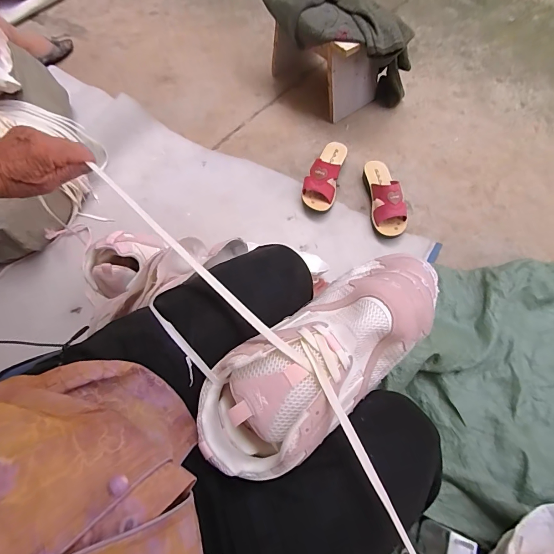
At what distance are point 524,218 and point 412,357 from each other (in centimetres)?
51.7

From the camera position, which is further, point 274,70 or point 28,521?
point 274,70

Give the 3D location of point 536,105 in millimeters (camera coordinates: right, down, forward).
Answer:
(773, -509, 1042)

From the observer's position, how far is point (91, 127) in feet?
3.40

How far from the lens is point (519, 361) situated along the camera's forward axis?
0.73 metres

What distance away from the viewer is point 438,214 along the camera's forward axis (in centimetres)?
89.8

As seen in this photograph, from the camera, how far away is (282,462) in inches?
11.99

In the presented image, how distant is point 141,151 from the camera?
100.1 cm

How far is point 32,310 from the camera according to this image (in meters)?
0.89

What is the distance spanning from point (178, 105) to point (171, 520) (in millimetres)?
1143

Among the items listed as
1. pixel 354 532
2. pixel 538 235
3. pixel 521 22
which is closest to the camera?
pixel 354 532

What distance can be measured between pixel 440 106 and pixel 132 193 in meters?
0.94

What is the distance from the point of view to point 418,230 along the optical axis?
2.871 feet

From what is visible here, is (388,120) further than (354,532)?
Yes

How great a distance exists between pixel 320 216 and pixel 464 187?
1.291 feet

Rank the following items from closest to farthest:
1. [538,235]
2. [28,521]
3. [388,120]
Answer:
[28,521] < [538,235] < [388,120]

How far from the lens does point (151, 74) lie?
3.750ft

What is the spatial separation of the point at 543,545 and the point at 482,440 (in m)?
0.17

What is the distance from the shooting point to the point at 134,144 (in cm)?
100.8

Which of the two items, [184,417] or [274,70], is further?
[274,70]

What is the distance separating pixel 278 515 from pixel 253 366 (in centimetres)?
12.8

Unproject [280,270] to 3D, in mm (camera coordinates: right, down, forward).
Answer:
(4, -7, 397)

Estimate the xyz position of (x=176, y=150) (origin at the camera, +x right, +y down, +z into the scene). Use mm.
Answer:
(-288, -366, 1010)
